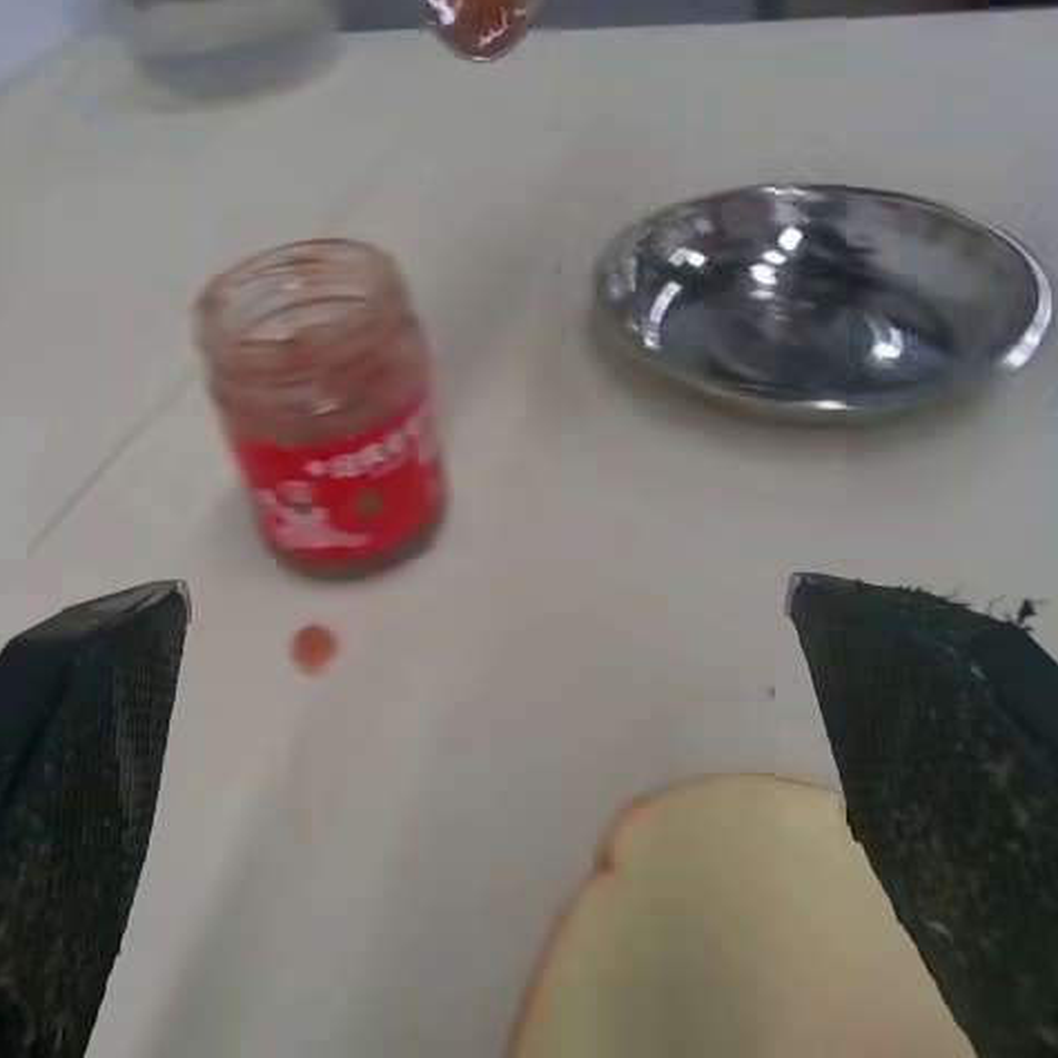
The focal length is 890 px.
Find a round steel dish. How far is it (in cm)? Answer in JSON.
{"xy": [791, 301], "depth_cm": 31.4}
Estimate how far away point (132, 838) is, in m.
0.08
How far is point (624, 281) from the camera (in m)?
0.31
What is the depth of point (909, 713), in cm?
7.7
